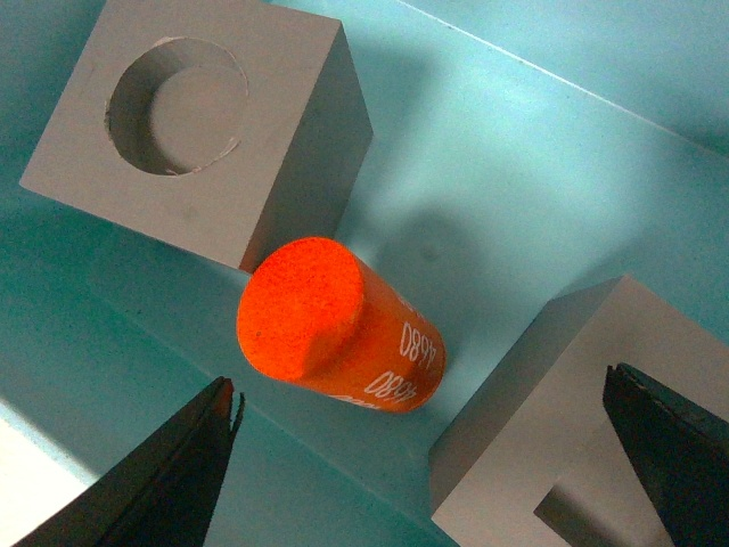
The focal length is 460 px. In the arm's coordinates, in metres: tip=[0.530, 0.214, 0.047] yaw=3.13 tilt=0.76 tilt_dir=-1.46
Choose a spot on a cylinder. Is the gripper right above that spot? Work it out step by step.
Cylinder: pixel (336, 331)
Spot straight below the gripper: (405, 381)
Offset right in the image ~ -0.015 m
Offset up in the image ~ 0.012 m
Image right, in the arm's axes = (cos(yaw), sin(yaw)) = (cos(3.13), sin(3.13)) = (-1.000, 0.012)
Image up, in the arm's axes = (-sin(yaw), cos(yaw)) = (-0.012, -1.000)
Move = offset right * image right + offset up * image up = -0.015 * (-1.000, 0.012) + 0.012 * (-0.012, -1.000) = (0.015, -0.012) m
New position = tip + move = (0.530, 0.214) + (0.015, -0.012) = (0.545, 0.202) m
Length of the move = sqrt(0.015**2 + (-0.012)**2) = 0.019 m
Lined up (within 0.02 m)? 0.019 < 0.02, so yes
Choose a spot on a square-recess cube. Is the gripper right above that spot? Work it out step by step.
Square-recess cube: pixel (570, 411)
Spot straight below the gripper: (405, 381)
Offset right in the image ~ 0.047 m
Offset up in the image ~ -0.008 m
Image right, in the arm's axes = (cos(yaw), sin(yaw)) = (cos(3.13), sin(3.13)) = (-1.000, 0.012)
Image up, in the arm's axes = (-sin(yaw), cos(yaw)) = (-0.012, -1.000)
Move = offset right * image right + offset up * image up = 0.047 * (-1.000, 0.012) + (-0.008) * (-0.012, -1.000) = (-0.047, 0.009) m
New position = tip + move = (0.530, 0.214) + (-0.047, 0.009) = (0.483, 0.223) m
Length of the move = sqrt((-0.047)**2 + 0.009**2) = 0.048 m
Lined up (within 0.02 m)? 0.048 >= 0.02, so no
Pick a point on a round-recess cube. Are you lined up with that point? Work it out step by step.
Round-recess cube: pixel (206, 127)
Spot straight below the gripper: (405, 381)
Offset right in the image ~ -0.071 m
Offset up in the image ~ 0.089 m
Image right, in the arm's axes = (cos(yaw), sin(yaw)) = (cos(3.13), sin(3.13)) = (-1.000, 0.012)
Image up, in the arm's axes = (-sin(yaw), cos(yaw)) = (-0.012, -1.000)
Move = offset right * image right + offset up * image up = -0.071 * (-1.000, 0.012) + 0.089 * (-0.012, -1.000) = (0.070, -0.090) m
New position = tip + move = (0.530, 0.214) + (0.070, -0.090) = (0.600, 0.124) m
Length of the move = sqrt(0.070**2 + (-0.090)**2) = 0.114 m
Lined up (within 0.02 m)? 0.114 >= 0.02, so no
